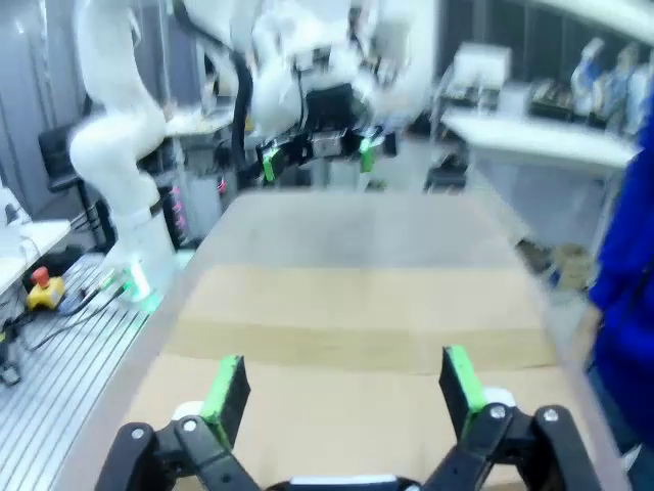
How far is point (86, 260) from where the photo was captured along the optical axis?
0.90 m

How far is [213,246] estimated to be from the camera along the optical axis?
669mm

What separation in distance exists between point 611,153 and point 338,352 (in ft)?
6.10

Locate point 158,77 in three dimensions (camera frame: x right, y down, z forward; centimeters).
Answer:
(-209.5, -220.7, 388.4)

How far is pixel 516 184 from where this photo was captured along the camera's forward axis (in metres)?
3.48

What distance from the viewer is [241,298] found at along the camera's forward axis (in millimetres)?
531

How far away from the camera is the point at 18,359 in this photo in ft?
1.84

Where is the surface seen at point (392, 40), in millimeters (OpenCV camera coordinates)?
(1023, -3398, 5110)

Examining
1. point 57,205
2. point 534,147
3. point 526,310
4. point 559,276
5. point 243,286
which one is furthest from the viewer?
point 57,205

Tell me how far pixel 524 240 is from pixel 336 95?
91.02 inches

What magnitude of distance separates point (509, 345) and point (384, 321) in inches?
6.59

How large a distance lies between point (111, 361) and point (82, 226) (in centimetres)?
258.1

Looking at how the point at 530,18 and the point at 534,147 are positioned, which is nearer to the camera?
the point at 534,147

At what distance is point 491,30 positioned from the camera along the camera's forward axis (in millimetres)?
4666

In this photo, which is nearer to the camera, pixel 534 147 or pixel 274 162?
pixel 274 162

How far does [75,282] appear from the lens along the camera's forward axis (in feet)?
2.62

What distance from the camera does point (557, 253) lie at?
6.165 ft

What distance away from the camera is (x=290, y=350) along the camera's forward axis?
1.432ft

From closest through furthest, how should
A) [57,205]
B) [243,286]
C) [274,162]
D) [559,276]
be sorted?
1. [274,162]
2. [243,286]
3. [559,276]
4. [57,205]

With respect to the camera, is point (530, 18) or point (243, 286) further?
point (530, 18)

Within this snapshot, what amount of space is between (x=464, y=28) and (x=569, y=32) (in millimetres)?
1762

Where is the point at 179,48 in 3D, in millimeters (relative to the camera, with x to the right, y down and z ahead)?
(-1952, -2714, 4056)

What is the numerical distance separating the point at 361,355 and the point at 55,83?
3274 millimetres
